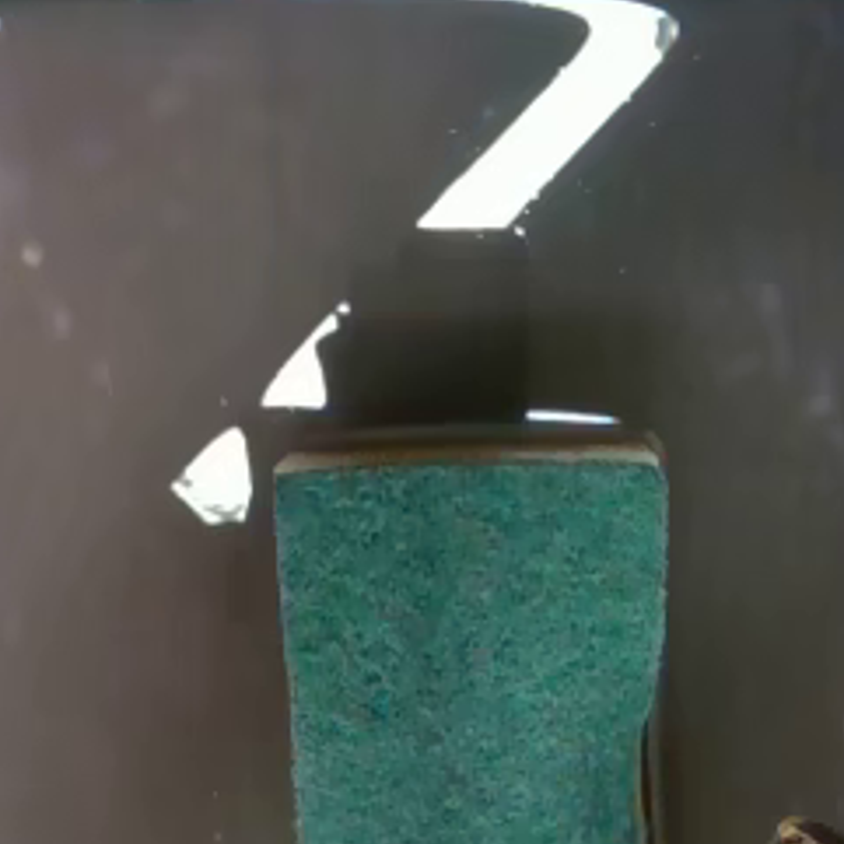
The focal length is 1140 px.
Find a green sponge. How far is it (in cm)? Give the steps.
Pixel: (467, 555)
Endpoints: (297, 756), (640, 754)
Size in the image = √((640 − 297)² + (756 − 754)²) = 343 px
True size ≈ 4.8 cm
Distance from the camera = focal length × true size / size in the image = 1140 × 4.8 / 343 = 16.0 cm
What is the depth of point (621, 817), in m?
0.159
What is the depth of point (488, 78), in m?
0.177
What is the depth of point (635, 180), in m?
0.177
